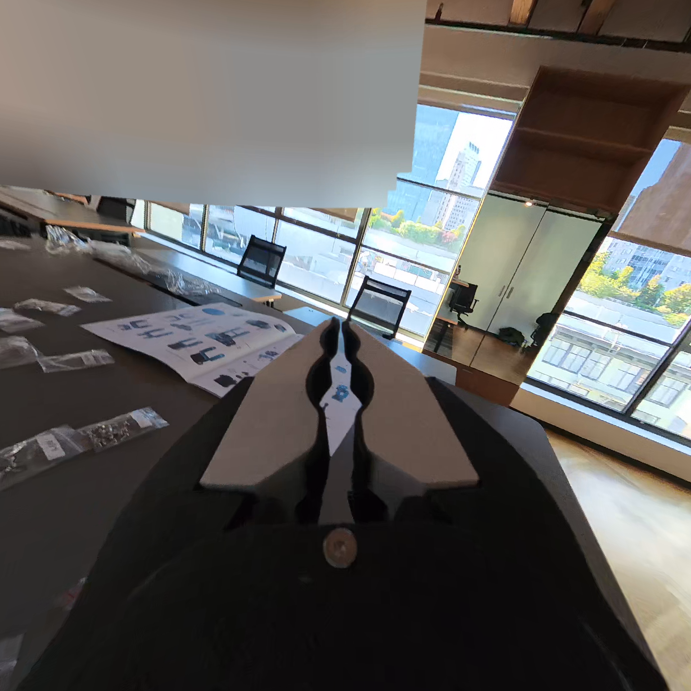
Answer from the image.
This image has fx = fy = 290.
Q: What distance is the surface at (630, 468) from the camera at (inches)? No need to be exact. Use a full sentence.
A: Measured from the camera, the surface at (630, 468) is 111 in away.
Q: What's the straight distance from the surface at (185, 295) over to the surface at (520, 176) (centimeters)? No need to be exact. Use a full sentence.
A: A straight line from the surface at (185, 295) to the surface at (520, 176) would be 300 cm long.
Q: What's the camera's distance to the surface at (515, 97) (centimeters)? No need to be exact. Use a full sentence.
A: The surface at (515, 97) is at a depth of 252 cm.
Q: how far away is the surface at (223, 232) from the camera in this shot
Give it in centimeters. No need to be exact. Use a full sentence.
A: The range from the camera to the surface at (223, 232) is 432 cm.
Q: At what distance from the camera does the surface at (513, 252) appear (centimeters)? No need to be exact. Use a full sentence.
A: The range from the camera to the surface at (513, 252) is 251 cm.
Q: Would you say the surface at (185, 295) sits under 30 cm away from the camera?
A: No.
